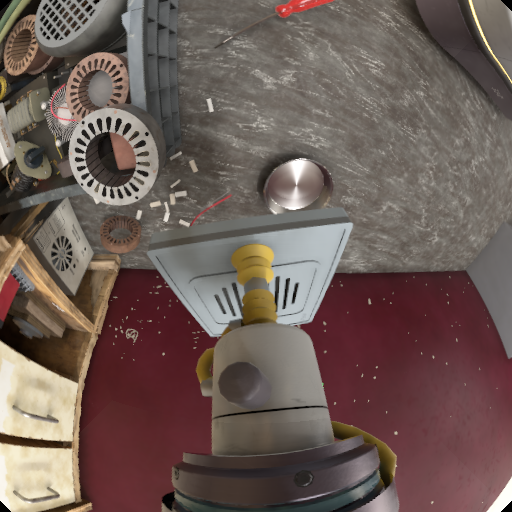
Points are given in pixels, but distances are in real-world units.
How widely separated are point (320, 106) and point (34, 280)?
649 mm

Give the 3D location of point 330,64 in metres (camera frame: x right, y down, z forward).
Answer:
(0.135, -0.346, 0.258)

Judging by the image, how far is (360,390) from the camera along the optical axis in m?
0.437

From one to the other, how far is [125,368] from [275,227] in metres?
0.535

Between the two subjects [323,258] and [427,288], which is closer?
[323,258]

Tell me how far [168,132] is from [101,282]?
49.6 cm

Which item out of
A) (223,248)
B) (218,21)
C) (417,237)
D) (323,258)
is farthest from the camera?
(417,237)

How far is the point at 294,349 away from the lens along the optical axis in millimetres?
63

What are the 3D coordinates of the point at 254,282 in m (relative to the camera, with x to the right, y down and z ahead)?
(-0.001, 0.013, 0.104)

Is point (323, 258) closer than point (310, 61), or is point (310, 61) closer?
point (323, 258)

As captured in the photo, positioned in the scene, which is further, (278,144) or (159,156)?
(278,144)

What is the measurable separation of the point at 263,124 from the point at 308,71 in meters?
0.138

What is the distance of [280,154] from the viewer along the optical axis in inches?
15.74

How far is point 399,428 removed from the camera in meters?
0.348

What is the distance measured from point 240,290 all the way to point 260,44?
1.280ft

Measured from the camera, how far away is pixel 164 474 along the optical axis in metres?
0.252

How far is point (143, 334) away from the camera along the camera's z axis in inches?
18.92

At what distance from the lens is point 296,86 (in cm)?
29.5

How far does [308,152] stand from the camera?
0.398 m

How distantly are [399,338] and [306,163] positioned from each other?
0.603m

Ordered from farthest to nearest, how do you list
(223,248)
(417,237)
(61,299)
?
(417,237)
(61,299)
(223,248)

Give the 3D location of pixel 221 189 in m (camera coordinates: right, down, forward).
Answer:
(-0.076, -0.147, 0.451)

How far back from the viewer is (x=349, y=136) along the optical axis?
36.9 cm
